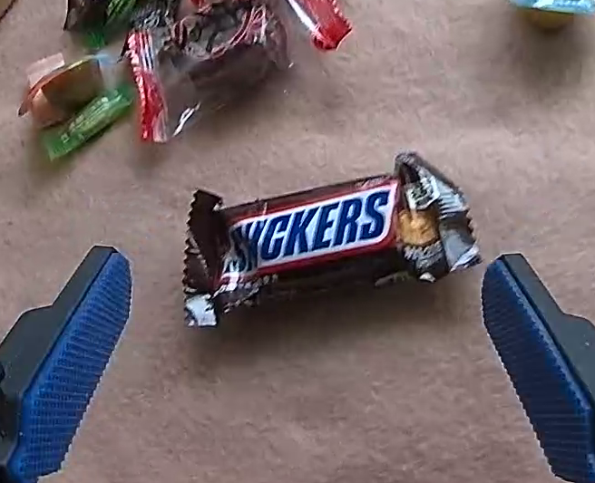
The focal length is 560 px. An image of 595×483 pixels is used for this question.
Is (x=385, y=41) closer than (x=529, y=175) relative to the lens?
No

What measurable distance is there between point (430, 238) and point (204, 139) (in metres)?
0.10

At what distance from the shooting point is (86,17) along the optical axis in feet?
0.84

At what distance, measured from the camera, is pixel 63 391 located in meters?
0.09

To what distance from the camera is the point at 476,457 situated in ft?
0.43

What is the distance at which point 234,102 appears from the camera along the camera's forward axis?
0.676 ft

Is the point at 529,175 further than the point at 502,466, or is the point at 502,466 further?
the point at 529,175

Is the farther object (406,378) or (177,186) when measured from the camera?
(177,186)

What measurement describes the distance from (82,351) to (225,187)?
4.16 inches

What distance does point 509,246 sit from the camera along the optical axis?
0.490ft

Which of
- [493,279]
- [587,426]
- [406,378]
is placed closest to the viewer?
[587,426]

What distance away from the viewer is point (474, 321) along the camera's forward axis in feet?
0.48

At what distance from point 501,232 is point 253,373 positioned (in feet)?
0.27

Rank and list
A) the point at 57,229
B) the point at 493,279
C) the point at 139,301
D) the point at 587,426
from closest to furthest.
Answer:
the point at 587,426 < the point at 493,279 < the point at 139,301 < the point at 57,229

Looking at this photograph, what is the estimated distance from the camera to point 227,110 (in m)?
0.21

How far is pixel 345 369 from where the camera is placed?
0.15 meters

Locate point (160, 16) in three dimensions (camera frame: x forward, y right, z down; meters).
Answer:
(0.230, -0.062, -0.099)

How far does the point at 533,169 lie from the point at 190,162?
0.12 m

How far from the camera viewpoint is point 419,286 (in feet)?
0.51

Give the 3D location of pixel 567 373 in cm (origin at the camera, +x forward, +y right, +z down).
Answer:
(7.9, 4.1, 2.3)

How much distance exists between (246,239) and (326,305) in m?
0.03

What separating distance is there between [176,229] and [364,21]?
10.6cm

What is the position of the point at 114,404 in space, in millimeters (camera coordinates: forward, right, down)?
(170, -58, 55)
